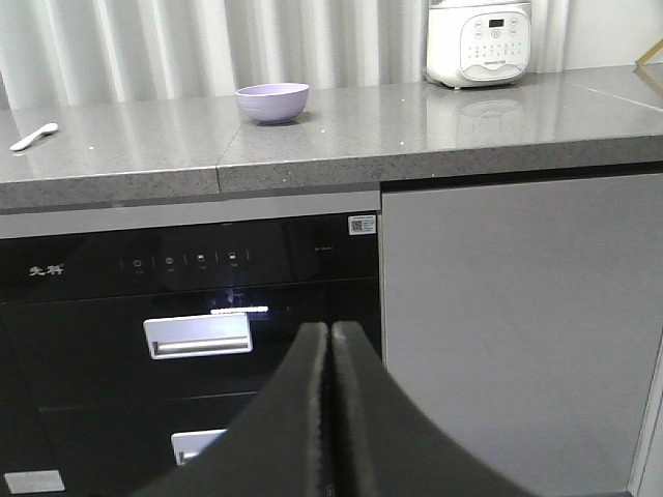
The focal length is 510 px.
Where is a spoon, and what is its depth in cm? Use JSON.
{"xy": [49, 128], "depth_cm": 96.4}
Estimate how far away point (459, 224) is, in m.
0.772
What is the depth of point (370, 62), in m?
1.267
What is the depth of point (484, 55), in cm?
105.6
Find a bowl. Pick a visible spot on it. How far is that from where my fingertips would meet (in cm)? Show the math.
Where the fingertips would meet: at (331, 359), depth ≈ 12.0 cm
Bowl: at (272, 104), depth ≈ 87.5 cm
Ahead = object depth - fingertip depth = 87.5 - 12.0 = 75.5 cm
Right of the fingertips ≈ -9.9 cm
Down from the fingertips ≈ -24.7 cm
Total distance = sqrt(ahead^2 + right^2 + down^2) = sqrt(75.5^2 + (-9.9)^2 + (-24.7)^2) = 80.1 cm
